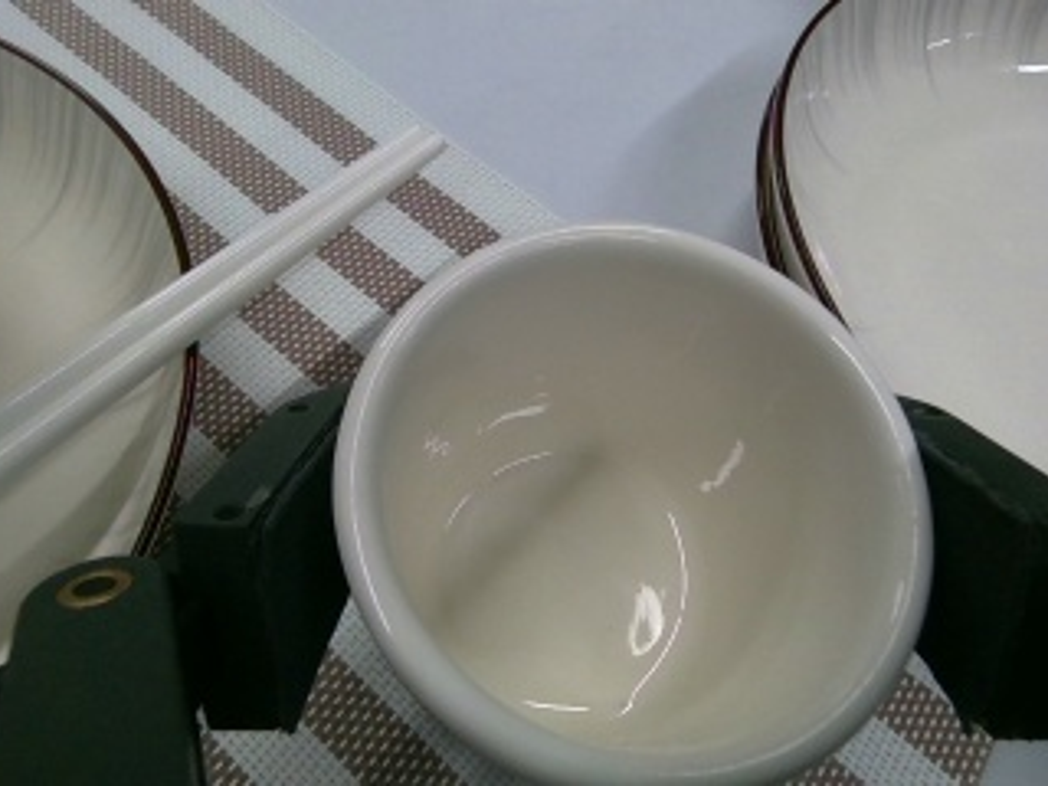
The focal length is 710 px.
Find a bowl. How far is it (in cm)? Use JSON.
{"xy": [633, 515], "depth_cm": 11.6}
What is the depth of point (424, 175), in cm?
17.7
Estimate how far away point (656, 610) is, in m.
0.107
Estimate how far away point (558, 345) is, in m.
0.099
